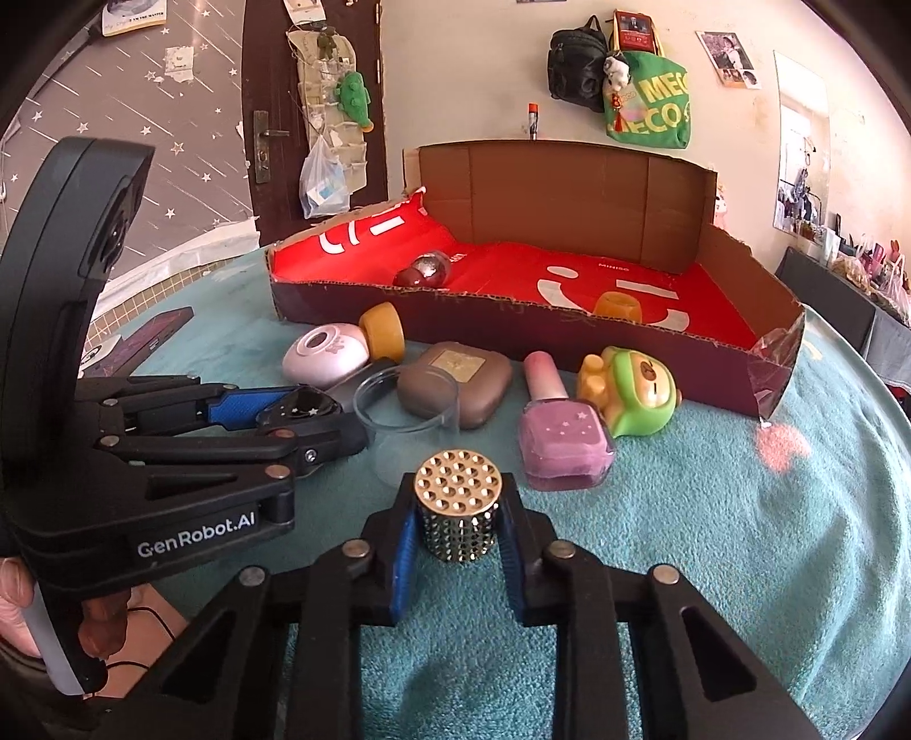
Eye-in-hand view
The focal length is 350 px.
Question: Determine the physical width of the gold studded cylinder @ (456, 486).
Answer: About 23 millimeters, judging by the image.

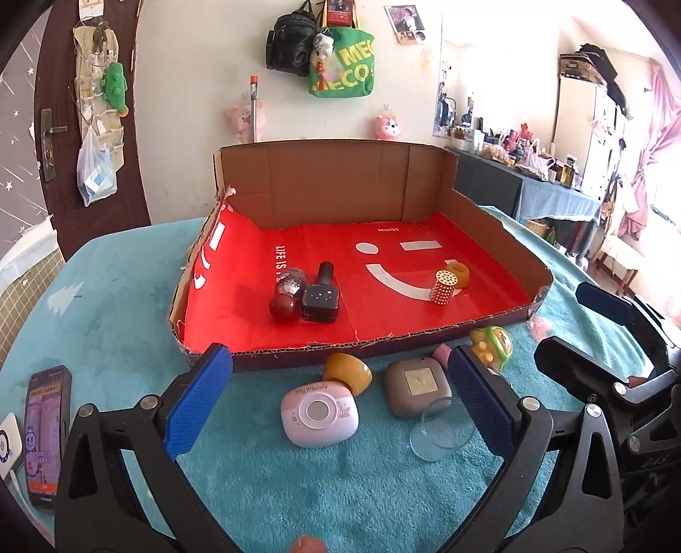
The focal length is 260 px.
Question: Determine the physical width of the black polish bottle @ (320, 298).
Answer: About 33 millimeters, judging by the image.

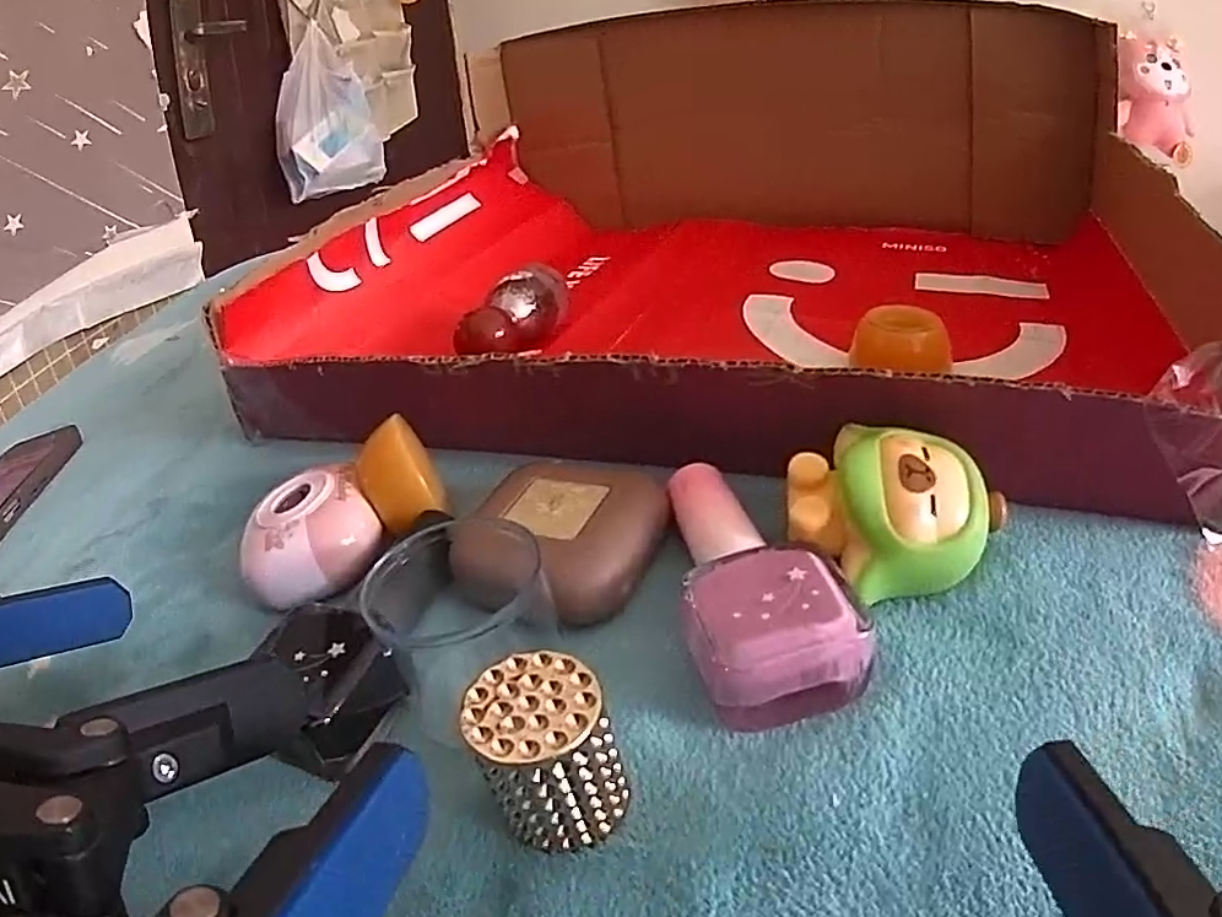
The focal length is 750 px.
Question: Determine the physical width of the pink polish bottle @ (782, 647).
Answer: About 33 millimeters, judging by the image.

